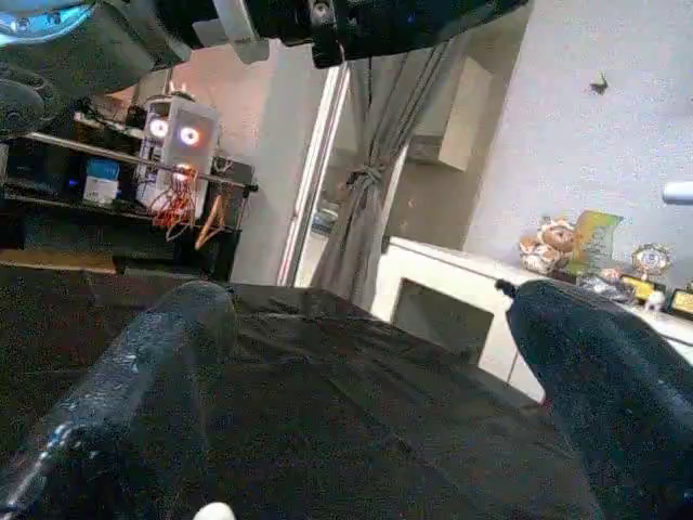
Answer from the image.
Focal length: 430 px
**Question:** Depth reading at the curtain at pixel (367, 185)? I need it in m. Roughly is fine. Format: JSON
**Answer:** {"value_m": 1.31}

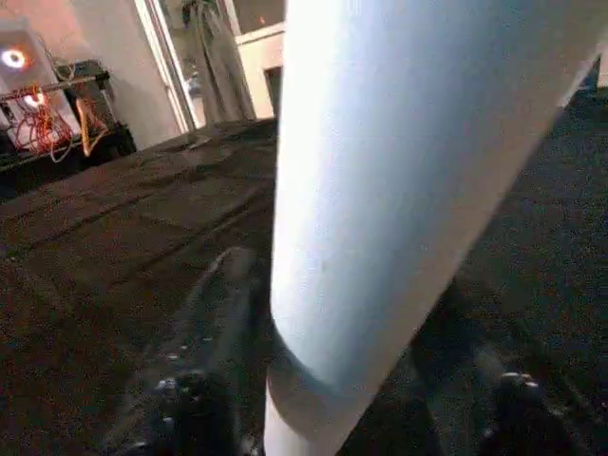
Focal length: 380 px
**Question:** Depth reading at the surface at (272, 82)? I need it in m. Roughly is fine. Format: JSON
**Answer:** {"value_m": 0.81}

